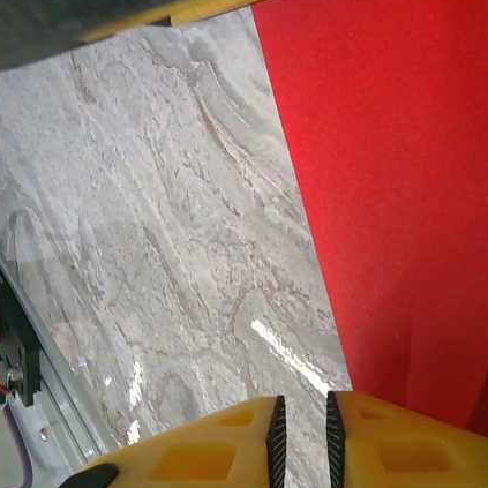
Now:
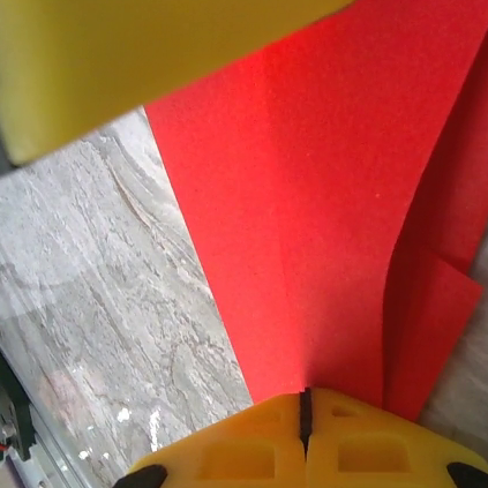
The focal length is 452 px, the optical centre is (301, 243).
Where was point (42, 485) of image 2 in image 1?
[43, 432]
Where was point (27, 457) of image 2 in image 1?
[30, 403]
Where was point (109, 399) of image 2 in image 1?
[144, 347]
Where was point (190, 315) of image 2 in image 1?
[272, 258]
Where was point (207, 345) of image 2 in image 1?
[287, 292]
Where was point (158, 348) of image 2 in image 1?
[221, 294]
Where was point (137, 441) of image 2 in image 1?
[172, 392]
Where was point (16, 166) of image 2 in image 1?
moved
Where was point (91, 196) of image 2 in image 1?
[166, 127]
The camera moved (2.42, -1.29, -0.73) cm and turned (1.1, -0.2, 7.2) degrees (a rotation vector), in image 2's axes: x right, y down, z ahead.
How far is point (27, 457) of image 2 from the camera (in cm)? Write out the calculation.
Same point in image 1: (30, 403)
Lens distortion: small
Corrected for the turn = (30, 403) rotated by (-1.1, 0.2, -7.2) degrees = (53, 445)
Shift in x = 53 - 27 = 26 px
Pixels from centre = 53 - 301 = -248 px
Depth = (focal length · move right - pixels from centre · move ahead) / shift = (452 · 2.42 - (-248) · (-0.73)) / 26 = (1093.84 - 181.04) / 26 = 912.8 / 26 = 35.1 cm
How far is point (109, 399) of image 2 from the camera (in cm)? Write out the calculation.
Same point in image 1: (144, 347)
Lens distortion: small
Corrected for the turn = (144, 347) rotated by (-1.1, 0.2, -7.2) degrees = (160, 375)
Shift in x = 160 - 109 = 51 px
Pixels from centre = 160 - 301 = -141 px
Depth = (focal length · move right - pixels from centre · move ahead) / shift = (452 · 2.42 - (-141) · (-0.73)) / 51 = (1093.84 - 102.93) / 51 = 990.91 / 51 = 19.4 cm
